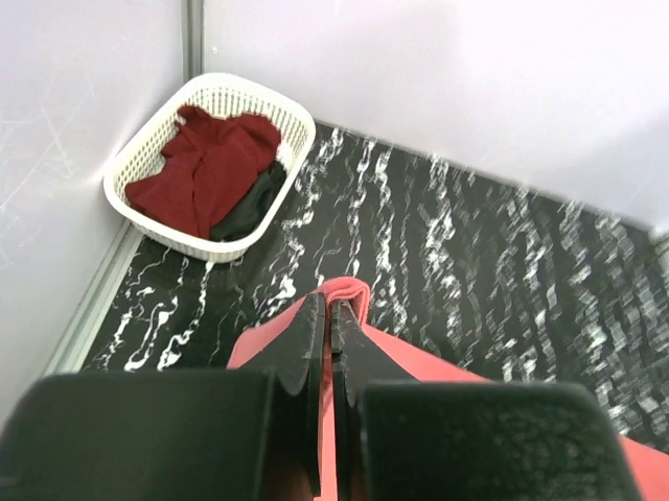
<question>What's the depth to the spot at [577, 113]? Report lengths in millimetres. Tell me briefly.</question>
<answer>The spot at [577, 113] lies at roughly 781mm from the camera.</answer>
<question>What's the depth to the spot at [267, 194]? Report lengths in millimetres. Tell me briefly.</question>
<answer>The spot at [267, 194] lies at roughly 662mm from the camera.</answer>
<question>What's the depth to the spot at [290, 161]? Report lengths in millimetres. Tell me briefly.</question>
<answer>The spot at [290, 161] lies at roughly 758mm from the camera.</answer>
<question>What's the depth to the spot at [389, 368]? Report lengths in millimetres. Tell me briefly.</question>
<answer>The spot at [389, 368] lies at roughly 85mm from the camera.</answer>
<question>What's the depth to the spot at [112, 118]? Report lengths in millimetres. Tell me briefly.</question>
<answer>The spot at [112, 118] lies at roughly 546mm from the camera.</answer>
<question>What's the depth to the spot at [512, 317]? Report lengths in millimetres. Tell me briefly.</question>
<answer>The spot at [512, 317] lies at roughly 748mm from the camera.</answer>
